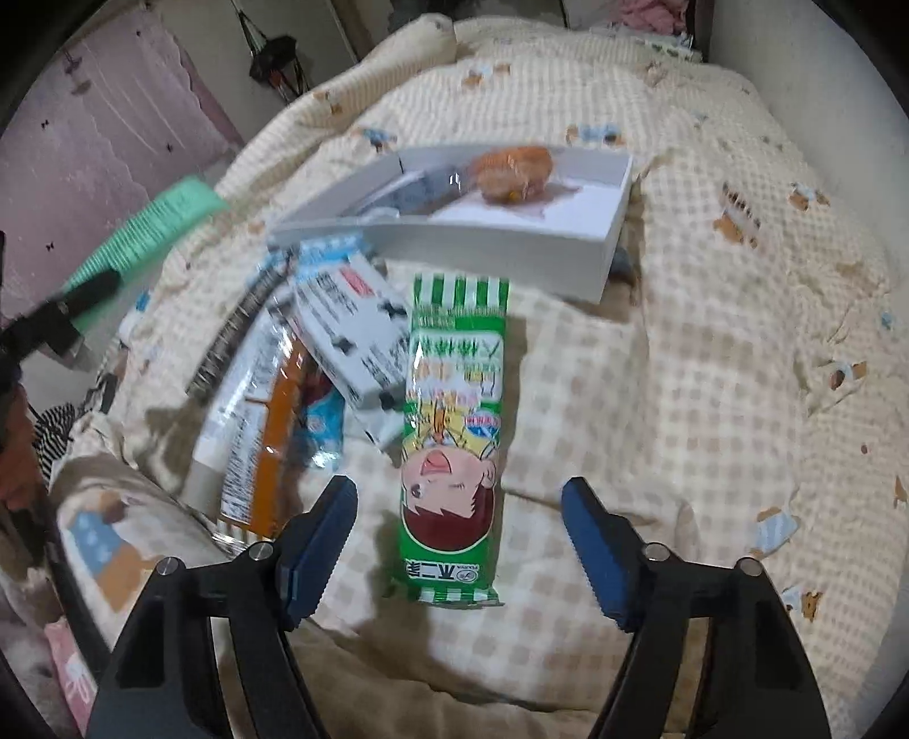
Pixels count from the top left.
Input: Which way, right or left in the image, would the white patterned packet seen at (x=353, y=336) be shoved if the bun were pushed straight into it?
Output: left
Input: Someone behind the camera is looking at the bun. Which way should they turn their head to see the orange-edged packet seen at (x=262, y=432), right or left?
Output: left
Input: If a depth map placed the white patterned packet seen at (x=353, y=336) at the distance where the bun really is, would the mapped distance for the white patterned packet seen at (x=353, y=336) be too high or too low?
Output: too high
Input: Would sliding the orange-edged packet seen at (x=262, y=432) a little rightward in the image bring it nearer to the green striped snack packet seen at (x=455, y=432)?
Output: yes
